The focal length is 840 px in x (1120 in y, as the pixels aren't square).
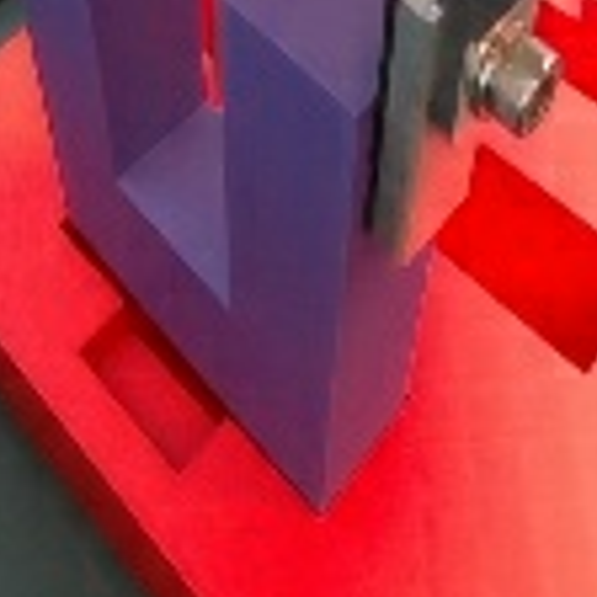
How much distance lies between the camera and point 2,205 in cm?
24.6

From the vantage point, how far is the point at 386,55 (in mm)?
123

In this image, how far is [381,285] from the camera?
16.3 centimetres

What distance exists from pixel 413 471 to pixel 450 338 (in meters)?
0.032

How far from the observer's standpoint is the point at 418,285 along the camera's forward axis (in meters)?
0.180

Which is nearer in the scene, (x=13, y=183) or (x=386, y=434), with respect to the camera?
(x=386, y=434)

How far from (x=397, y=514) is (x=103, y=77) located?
0.334ft

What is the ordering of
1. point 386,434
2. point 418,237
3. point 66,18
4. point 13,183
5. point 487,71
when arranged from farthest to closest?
point 13,183, point 386,434, point 66,18, point 418,237, point 487,71

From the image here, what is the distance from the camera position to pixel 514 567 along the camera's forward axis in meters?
0.191

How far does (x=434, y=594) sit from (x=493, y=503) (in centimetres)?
2.3

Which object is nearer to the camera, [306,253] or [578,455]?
[306,253]

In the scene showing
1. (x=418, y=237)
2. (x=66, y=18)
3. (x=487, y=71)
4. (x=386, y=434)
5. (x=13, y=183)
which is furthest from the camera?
(x=13, y=183)

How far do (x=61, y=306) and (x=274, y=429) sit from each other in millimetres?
70

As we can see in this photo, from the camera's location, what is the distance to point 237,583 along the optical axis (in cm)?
19.0

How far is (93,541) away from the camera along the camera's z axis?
253mm

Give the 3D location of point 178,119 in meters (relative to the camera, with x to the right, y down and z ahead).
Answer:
(-0.031, -0.035, 0.216)

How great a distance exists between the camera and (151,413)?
0.256 m

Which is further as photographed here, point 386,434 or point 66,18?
point 386,434

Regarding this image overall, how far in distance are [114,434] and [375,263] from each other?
0.282ft

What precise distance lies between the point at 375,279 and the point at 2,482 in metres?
0.157

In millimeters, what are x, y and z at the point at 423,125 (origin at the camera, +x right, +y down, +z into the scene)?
(18, -19, 121)

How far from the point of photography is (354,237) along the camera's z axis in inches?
5.62

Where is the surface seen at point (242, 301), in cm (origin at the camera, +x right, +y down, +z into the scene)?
(-1.2, 0.0, 18.1)
